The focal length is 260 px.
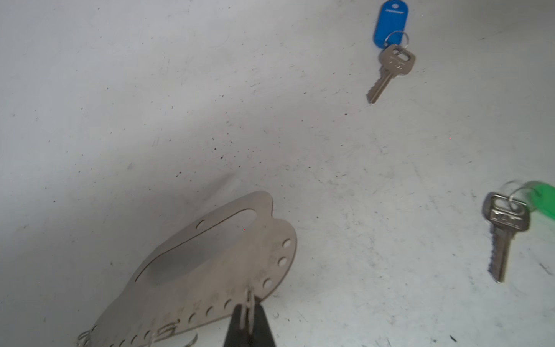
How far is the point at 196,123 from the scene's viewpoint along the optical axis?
0.714ft

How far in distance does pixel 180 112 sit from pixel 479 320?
9.99 inches

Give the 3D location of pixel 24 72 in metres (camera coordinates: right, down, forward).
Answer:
(-0.265, -0.099, 0.238)

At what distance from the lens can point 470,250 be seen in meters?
0.189

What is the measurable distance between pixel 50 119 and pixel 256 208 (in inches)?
8.51

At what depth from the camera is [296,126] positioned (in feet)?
0.703

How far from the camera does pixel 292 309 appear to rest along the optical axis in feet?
0.594

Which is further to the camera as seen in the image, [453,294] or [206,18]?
[206,18]

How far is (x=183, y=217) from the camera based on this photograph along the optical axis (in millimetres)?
198

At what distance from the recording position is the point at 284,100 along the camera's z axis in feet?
0.723

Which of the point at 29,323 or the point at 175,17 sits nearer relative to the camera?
the point at 29,323

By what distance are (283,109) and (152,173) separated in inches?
4.76

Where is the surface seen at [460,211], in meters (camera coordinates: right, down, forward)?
(0.123, 0.024, 0.195)

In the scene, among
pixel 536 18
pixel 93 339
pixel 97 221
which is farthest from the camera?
pixel 536 18

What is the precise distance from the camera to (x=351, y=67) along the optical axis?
22.6 cm

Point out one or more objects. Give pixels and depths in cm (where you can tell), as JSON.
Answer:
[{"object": "little split rings", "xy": [168, 330]}, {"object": "table", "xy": [79, 103], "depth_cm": 22.7}, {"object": "green-tag key", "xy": [505, 223], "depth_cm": 19.1}]

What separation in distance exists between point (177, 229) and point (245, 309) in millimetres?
126

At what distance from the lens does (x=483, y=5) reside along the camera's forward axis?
0.777ft
